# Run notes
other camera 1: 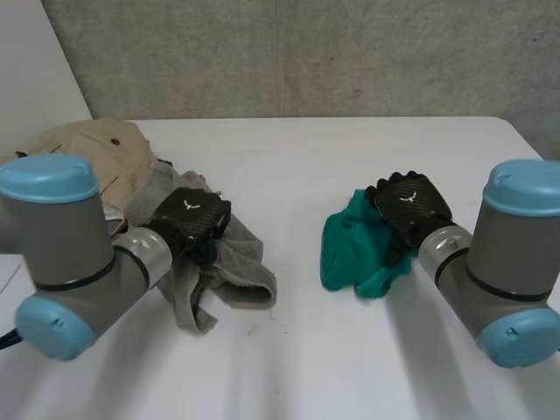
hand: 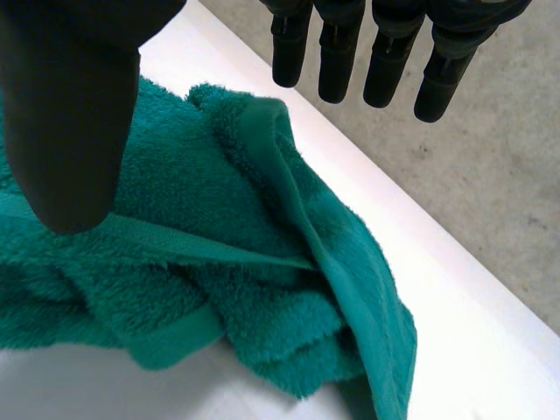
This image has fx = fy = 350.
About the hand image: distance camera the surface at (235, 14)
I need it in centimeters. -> 71.6 centimeters
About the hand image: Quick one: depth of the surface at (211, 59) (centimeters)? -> 56.7 centimeters
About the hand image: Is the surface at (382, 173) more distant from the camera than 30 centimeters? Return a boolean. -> True
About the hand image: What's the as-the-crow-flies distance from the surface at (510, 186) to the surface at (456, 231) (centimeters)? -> 11.4 centimeters
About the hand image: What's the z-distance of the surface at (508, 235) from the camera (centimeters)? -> 57.5 centimeters
